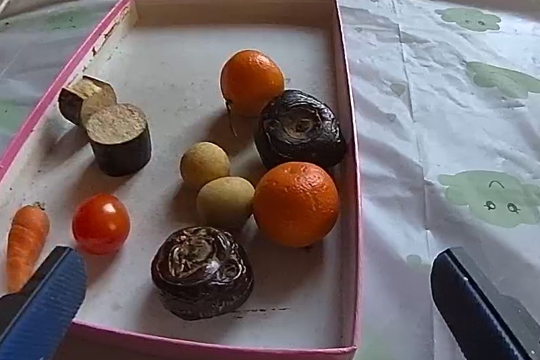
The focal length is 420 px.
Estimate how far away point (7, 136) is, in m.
0.26
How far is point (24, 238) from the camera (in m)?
0.18
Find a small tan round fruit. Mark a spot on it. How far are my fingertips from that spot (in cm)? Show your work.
Where the fingertips would meet: at (260, 243), depth ≈ 12.9 cm
Small tan round fruit: at (202, 163), depth ≈ 20.7 cm
Forward = object depth - fingertip depth = 20.7 - 12.9 = 7.8 cm
Right of the fingertips ≈ -2.8 cm
Down from the fingertips ≈ -1.9 cm
Total distance = √(forward² + right² + down²) = √(7.8² + (-2.8)² + (-1.9)²) = 8.5 cm
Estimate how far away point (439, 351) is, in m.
0.14
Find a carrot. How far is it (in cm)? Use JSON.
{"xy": [30, 224], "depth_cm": 18.3}
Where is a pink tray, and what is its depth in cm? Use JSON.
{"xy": [161, 44], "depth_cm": 33.4}
